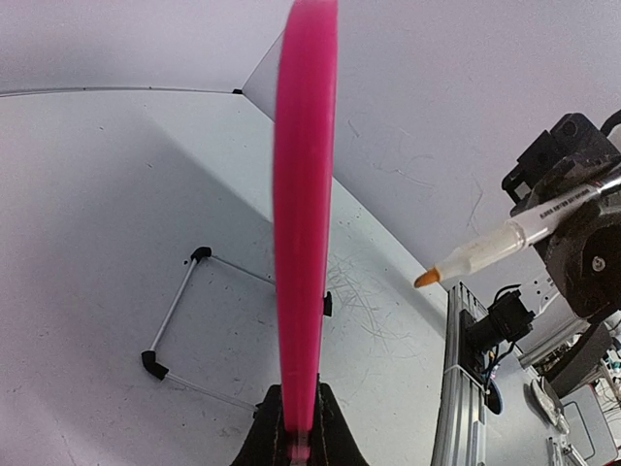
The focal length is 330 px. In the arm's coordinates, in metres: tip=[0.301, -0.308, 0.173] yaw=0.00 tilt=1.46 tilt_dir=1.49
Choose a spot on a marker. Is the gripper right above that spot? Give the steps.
Marker: at (538, 222)
Spot straight below the gripper: below the picture
Gap right in the picture ≈ 0.024 m
Gap up in the picture ≈ 0.016 m
Picture right, in the arm's axes = (cos(yaw), sin(yaw)) = (cos(0.00), sin(0.00)) = (1.000, 0.000)
Picture up, in the arm's axes = (-sin(yaw), cos(yaw)) = (0.000, 1.000)
Move = gap right * picture right + gap up * picture up = 0.024 * (1.000, 0.000) + 0.016 * (0.000, 1.000) = (0.024, 0.016) m
Goal = tip + move = (0.301, -0.308) + (0.024, 0.016) = (0.325, -0.292) m
Length of the move = sqrt(0.024^2 + 0.016^2) = 0.029 m
Lined up (within 0.02 m)? 0.029 >= 0.02, so no
